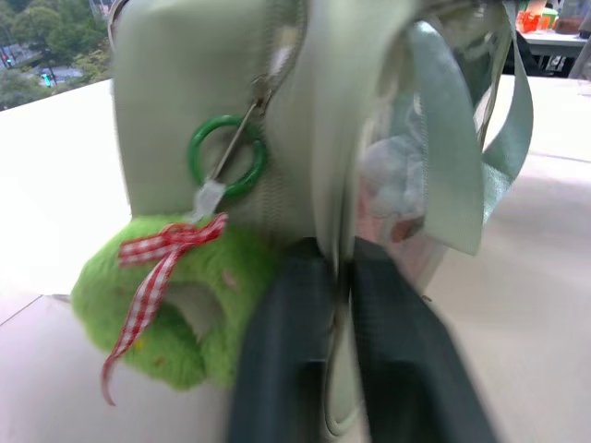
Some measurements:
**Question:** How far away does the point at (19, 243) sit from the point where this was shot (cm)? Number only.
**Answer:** 24.2

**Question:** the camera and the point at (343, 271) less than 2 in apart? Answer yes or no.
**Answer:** no

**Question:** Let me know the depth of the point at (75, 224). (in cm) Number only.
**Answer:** 26.0

